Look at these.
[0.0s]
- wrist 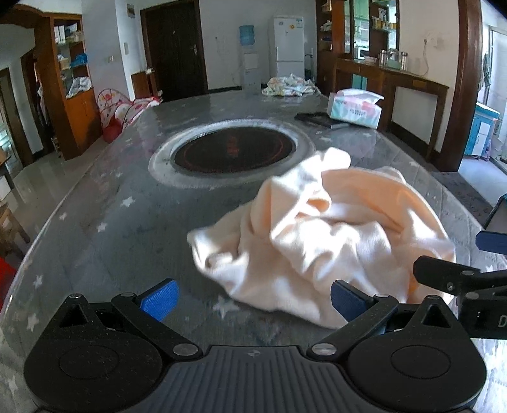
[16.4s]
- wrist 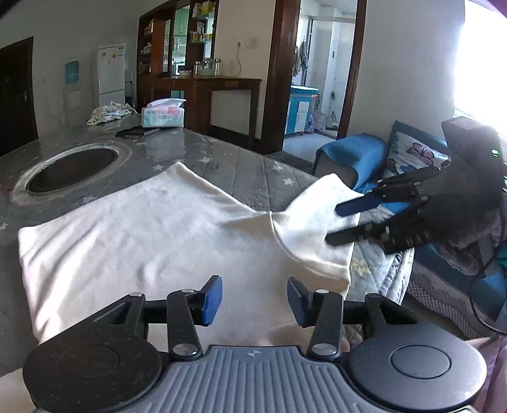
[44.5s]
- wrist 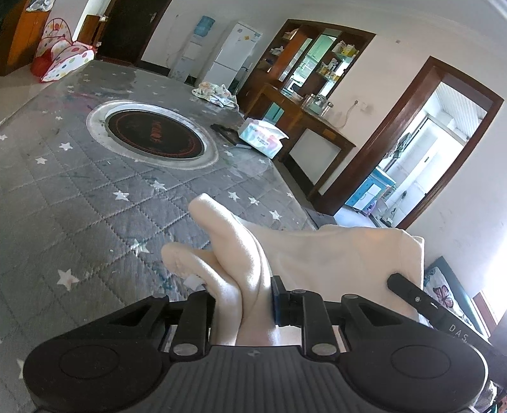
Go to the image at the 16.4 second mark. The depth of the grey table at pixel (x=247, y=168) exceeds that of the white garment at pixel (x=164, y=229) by 173 millimeters.
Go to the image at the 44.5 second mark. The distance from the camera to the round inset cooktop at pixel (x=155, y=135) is 470 millimeters.
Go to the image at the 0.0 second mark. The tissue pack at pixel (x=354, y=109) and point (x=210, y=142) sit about 333 millimeters from each other.
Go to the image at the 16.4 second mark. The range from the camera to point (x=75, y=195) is 313 millimeters.
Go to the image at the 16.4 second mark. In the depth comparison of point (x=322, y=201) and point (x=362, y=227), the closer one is point (x=362, y=227).
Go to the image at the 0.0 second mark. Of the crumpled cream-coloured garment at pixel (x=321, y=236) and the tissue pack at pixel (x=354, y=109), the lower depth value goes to the crumpled cream-coloured garment.
